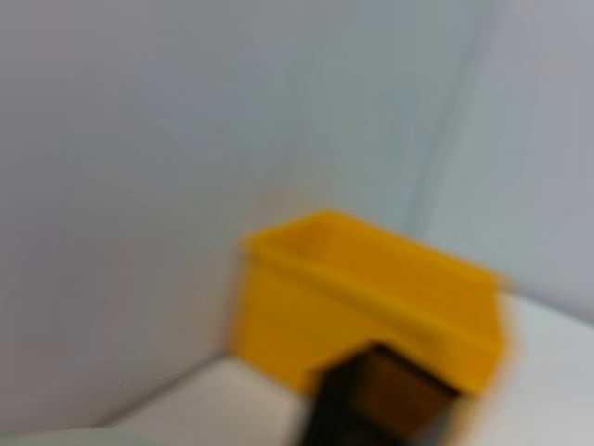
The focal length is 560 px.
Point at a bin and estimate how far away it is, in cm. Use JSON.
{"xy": [335, 283], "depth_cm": 44.1}
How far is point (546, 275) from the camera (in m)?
0.775
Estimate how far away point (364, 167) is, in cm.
57.7
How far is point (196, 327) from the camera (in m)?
0.419
